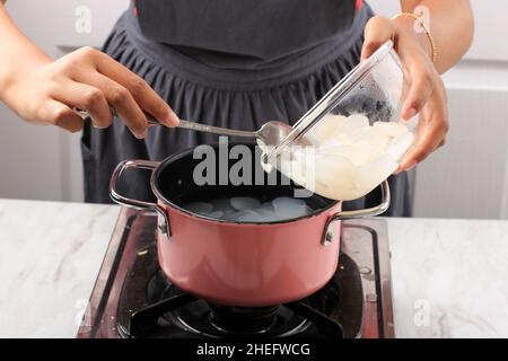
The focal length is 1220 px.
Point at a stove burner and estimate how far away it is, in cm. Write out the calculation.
Position in the image: (191, 316)
Opposite edges: (92, 293), (390, 293)
Span in the image = 390 - 92 = 298 px
Actual span ~ 25.7 cm
Depth = focal length * actual span / span in the image = 1220 * 25.7 / 298 = 105.2 cm
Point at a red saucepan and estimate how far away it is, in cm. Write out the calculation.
Position in the image: (238, 244)
Opposite edges: (112, 196), (335, 264)
Span in the image = sqrt((335 - 112)**2 + (264 - 196)**2) = 233 px
Actual span ~ 19.0 cm
Depth = focal length * actual span / span in the image = 1220 * 19.0 / 233 = 99.5 cm
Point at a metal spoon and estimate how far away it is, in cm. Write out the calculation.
Position in the image: (262, 134)
Opposite edges: (75, 109), (307, 143)
Span in the image = sqrt((307 - 75)**2 + (143 - 109)**2) = 234 px
Actual span ~ 21.0 cm
Depth = focal length * actual span / span in the image = 1220 * 21.0 / 234 = 109.5 cm
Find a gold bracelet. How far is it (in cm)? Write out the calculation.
Position in the image: (425, 27)
Opposite edges: (405, 12), (436, 59)
Span in the image = sqrt((436 - 405)**2 + (59 - 12)**2) = 56 px
Actual span ~ 5.5 cm
Depth = focal length * actual span / span in the image = 1220 * 5.5 / 56 = 119.8 cm
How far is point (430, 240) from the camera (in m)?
1.224
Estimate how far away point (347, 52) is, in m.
1.338
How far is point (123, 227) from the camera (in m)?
1.158
